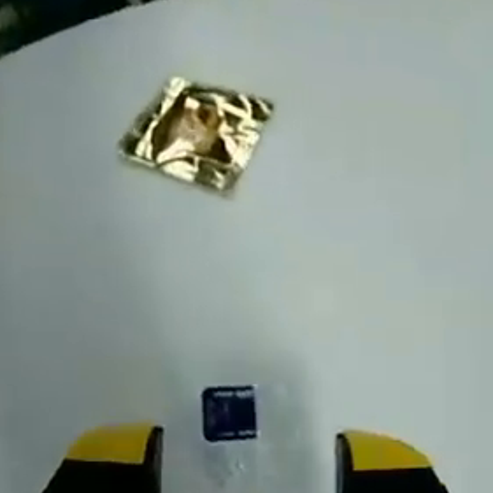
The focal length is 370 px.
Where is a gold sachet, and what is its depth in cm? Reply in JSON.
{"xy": [197, 135], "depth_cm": 17.8}
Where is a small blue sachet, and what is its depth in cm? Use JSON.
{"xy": [228, 413], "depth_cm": 13.9}
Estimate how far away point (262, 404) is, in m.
0.143
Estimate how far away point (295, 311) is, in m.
0.154
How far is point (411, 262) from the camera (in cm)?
16.2
